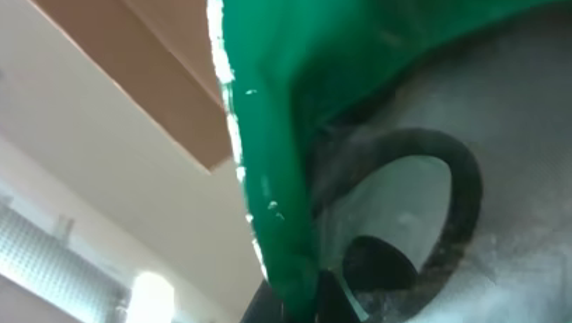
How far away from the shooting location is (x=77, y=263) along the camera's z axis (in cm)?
227.4

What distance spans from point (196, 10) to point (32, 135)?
6.575 ft

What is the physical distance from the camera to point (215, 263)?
310.5 centimetres

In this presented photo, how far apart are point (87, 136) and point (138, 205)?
0.52 metres

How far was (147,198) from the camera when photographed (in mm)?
2783

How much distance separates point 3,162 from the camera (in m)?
2.33

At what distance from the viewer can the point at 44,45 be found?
7.375ft

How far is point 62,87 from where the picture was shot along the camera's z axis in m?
2.38

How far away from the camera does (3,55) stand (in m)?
2.25

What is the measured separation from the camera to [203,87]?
98.6 centimetres

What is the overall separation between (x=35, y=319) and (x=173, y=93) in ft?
6.13

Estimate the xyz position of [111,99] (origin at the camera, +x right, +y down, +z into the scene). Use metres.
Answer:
(-0.931, -0.337, 2.441)

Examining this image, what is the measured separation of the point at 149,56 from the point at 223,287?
8.289 ft

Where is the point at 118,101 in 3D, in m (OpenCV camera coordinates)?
(-0.898, -0.324, 2.453)

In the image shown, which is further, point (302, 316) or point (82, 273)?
point (82, 273)

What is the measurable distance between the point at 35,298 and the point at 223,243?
1248 millimetres

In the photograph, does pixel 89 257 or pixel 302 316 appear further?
pixel 89 257

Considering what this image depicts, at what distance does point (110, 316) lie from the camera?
2.24 metres

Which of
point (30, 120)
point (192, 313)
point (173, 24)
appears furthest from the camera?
point (192, 313)

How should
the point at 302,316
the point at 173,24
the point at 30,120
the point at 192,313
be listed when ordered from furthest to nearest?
the point at 192,313 → the point at 30,120 → the point at 173,24 → the point at 302,316

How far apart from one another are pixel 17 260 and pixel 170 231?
1.05 meters

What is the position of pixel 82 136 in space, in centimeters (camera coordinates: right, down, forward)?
(-112.0, -13.9, 253.0)
